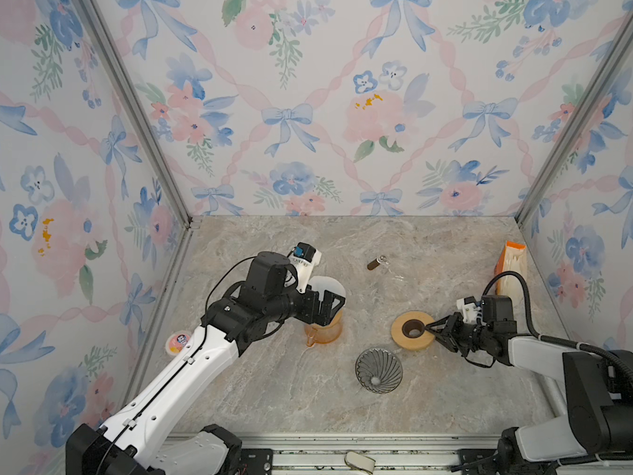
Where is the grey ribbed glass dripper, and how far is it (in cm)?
(379, 369), 85.8 cm
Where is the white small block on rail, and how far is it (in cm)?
(358, 461), 74.1 cm
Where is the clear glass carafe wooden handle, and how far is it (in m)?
(374, 262), 1.008 m
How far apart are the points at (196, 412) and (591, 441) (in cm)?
76.7
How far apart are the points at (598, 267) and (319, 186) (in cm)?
82.4
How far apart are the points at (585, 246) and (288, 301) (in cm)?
84.7
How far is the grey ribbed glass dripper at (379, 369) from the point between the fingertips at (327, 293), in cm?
25.2
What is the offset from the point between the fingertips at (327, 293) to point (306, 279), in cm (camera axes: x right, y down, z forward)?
-3.7, -3.8, -9.3
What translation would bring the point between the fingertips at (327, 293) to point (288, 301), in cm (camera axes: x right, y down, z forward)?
-6.8, 0.0, -12.5
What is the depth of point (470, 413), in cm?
82.9
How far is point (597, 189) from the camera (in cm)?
92.4
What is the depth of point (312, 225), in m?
1.217
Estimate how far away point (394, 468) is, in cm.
76.8
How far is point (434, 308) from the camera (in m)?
1.011
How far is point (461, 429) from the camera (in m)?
0.808
